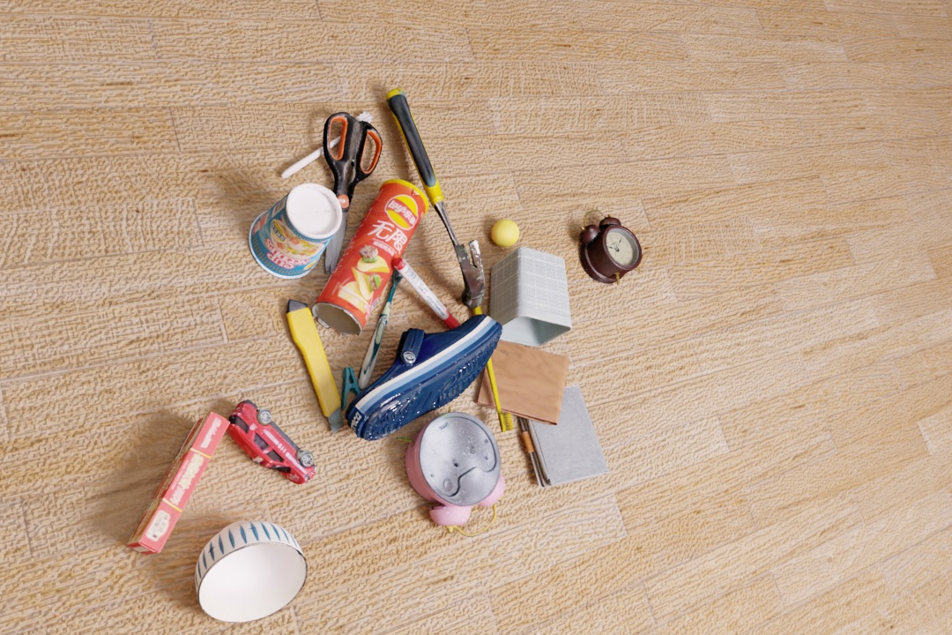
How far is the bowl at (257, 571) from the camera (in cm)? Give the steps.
Endpoints: (195, 571), (306, 571)
Actual size ≈ 11.9 cm
Apparent size = 306 - 195 = 111 px
Focal length ≈ 810 px
Distance from the camera = focal length · actual size / apparent size = 810 · 11.9 / 111 = 86.8 cm
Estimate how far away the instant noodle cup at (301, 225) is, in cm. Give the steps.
Endpoints: (258, 264), (338, 200)
Actual size ≈ 12.6 cm
Apparent size = √((338 - 258)² + (264 - 200)²) = 102 px
Distance from the camera = focal length · actual size / apparent size = 810 · 12.6 / 102 = 100.1 cm
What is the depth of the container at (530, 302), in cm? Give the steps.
Endpoints: (530, 248), (530, 346)
Actual size ≈ 13.7 cm
Apparent size = 346 - 248 = 98 px
Distance from the camera = focal length · actual size / apparent size = 810 · 13.7 / 98 = 113.2 cm
